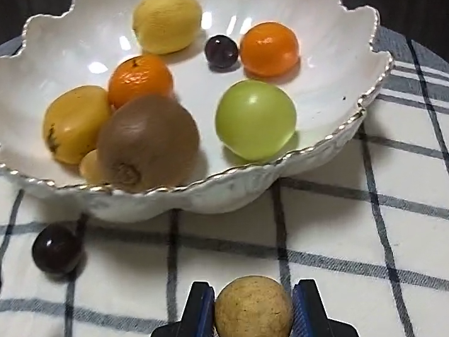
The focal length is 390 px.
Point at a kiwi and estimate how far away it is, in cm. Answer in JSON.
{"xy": [146, 147], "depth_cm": 19.3}
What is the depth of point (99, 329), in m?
0.185
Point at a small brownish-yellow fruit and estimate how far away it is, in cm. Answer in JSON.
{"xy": [76, 117], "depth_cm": 22.2}
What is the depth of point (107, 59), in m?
0.317
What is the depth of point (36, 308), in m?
0.190
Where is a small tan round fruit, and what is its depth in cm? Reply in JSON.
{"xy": [254, 304], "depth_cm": 10.6}
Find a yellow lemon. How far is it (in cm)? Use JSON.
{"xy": [167, 19], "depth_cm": 28.7}
